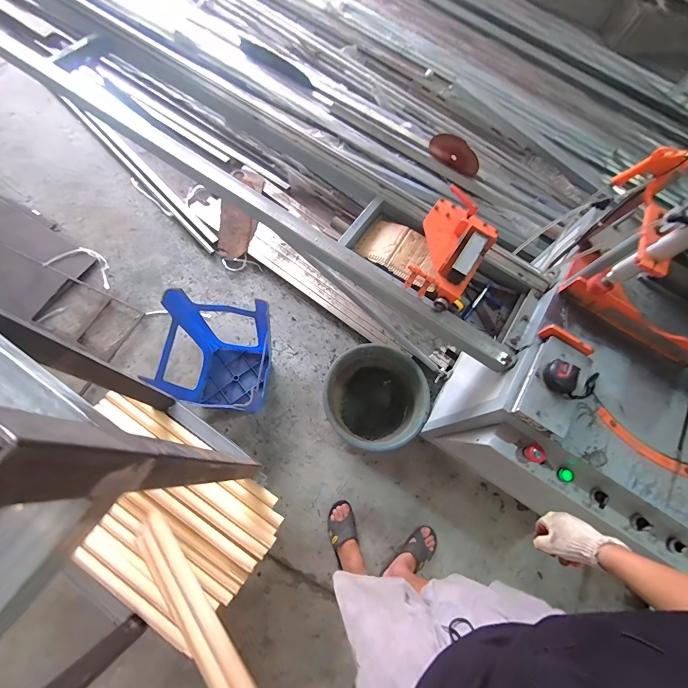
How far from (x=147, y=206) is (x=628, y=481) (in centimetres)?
211.6

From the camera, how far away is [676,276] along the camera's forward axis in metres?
0.87

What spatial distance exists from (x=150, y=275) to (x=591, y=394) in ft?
5.64

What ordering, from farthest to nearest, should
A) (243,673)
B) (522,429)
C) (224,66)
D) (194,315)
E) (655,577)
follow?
(224,66) > (194,315) > (522,429) > (243,673) > (655,577)

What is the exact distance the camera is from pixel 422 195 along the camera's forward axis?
66.85 inches

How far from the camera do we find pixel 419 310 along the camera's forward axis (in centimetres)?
84.2

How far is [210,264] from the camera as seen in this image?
160.4 centimetres

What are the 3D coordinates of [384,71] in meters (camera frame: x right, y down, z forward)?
(0.246, -1.639, 2.001)

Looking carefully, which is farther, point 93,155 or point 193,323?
point 93,155

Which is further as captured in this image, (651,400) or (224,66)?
(224,66)

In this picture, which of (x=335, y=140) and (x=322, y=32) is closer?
(x=335, y=140)

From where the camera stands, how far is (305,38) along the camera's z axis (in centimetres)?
207.6

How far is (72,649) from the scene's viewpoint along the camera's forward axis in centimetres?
107.8

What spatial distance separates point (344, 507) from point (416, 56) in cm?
247.3

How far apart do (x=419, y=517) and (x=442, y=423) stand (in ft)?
1.63

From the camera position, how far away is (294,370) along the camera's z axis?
4.722 ft

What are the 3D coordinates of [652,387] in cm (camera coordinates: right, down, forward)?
(73.5, 10.5, 79.4)

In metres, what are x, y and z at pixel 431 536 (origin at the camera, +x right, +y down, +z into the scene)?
(0.332, 0.731, 1.268)

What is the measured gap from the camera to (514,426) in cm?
76.3

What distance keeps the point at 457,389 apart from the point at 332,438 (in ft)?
1.84

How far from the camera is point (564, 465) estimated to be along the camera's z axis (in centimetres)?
76.7

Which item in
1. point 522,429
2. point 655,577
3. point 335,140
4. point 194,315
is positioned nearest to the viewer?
point 655,577

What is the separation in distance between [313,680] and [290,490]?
58.1 centimetres
